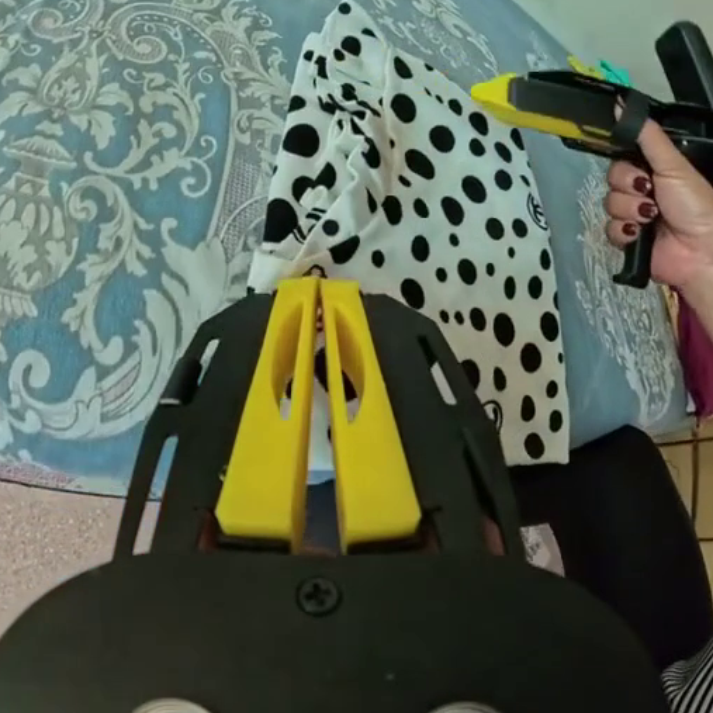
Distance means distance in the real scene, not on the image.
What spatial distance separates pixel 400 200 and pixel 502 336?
172mm

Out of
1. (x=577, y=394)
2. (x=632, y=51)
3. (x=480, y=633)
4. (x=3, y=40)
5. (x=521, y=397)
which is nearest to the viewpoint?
(x=480, y=633)

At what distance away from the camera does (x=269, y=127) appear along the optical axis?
313 mm

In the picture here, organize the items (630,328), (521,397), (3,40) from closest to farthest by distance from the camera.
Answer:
(3,40) → (521,397) → (630,328)

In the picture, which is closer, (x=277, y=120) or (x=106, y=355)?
(x=106, y=355)

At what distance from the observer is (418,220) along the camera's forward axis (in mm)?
349

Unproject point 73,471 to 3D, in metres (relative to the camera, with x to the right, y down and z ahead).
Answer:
(-0.189, 0.085, 0.224)

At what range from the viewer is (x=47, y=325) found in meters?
0.194

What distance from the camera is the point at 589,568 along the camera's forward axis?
0.531 m

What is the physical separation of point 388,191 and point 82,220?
249 millimetres

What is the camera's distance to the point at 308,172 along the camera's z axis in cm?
30.3

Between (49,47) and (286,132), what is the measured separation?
231 mm

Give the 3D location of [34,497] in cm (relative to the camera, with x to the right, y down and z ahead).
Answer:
(-69.9, 34.2, 67.8)

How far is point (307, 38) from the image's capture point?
348 millimetres

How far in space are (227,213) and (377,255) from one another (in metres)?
0.124

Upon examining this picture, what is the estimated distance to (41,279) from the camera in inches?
7.66

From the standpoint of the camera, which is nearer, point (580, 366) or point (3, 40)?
point (3, 40)

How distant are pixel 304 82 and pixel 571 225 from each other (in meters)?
0.524

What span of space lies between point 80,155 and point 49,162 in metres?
0.024

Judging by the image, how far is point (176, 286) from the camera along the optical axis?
0.245m

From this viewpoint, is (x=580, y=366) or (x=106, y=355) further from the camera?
(x=580, y=366)

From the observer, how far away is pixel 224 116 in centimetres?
28.8

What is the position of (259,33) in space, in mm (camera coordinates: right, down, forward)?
(-99, -345, 328)
